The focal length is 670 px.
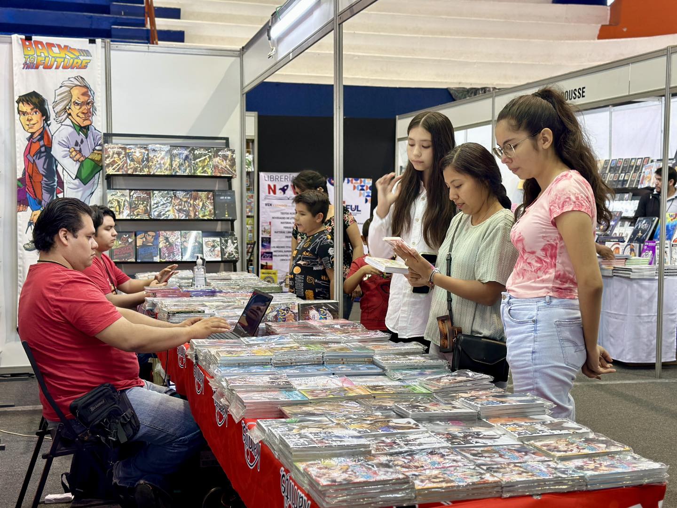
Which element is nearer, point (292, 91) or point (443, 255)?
point (443, 255)

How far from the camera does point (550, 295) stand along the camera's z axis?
6.39ft

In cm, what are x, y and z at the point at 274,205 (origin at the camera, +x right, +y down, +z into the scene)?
(-84, -64, 883)

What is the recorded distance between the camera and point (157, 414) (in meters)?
2.71

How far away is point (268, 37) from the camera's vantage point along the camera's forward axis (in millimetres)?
4953

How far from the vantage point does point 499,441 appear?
1.51 meters

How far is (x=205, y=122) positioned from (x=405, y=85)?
6.11 metres

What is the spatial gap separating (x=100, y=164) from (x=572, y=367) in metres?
5.08

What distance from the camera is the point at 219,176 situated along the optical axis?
6121 mm

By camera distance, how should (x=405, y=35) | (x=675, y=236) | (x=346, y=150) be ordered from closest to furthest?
(x=675, y=236) < (x=346, y=150) < (x=405, y=35)

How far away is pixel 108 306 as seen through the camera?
2.62 m

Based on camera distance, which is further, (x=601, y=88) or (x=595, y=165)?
(x=601, y=88)

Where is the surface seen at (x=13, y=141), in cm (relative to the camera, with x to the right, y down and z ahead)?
(-287, -99, 590)

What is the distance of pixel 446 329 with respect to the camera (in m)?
2.41

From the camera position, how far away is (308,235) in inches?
163

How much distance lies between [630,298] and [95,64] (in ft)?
17.2

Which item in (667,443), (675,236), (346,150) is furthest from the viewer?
(346,150)

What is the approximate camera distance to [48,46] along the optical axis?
5.86 meters

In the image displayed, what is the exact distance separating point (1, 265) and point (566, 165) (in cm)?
531

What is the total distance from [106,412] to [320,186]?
7.71 feet

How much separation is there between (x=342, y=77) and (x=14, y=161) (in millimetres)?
3721

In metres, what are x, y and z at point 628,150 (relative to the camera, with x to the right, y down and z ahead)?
(3.13, -1.12, 7.21)

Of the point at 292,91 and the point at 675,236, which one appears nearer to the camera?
the point at 675,236
